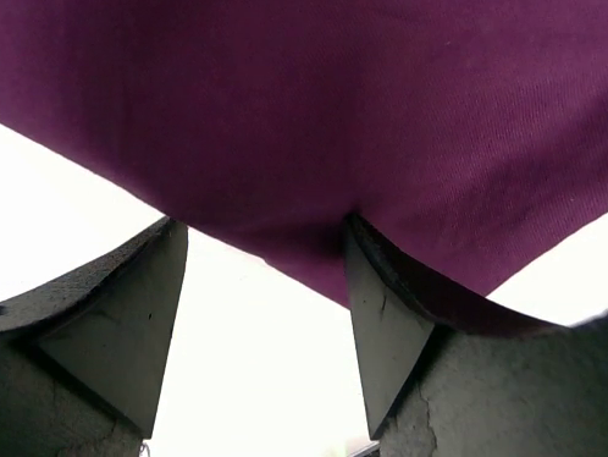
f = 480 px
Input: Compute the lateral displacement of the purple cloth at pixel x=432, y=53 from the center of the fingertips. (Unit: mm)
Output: Right 48 millimetres
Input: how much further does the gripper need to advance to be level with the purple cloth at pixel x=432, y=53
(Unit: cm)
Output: 3.3 centimetres
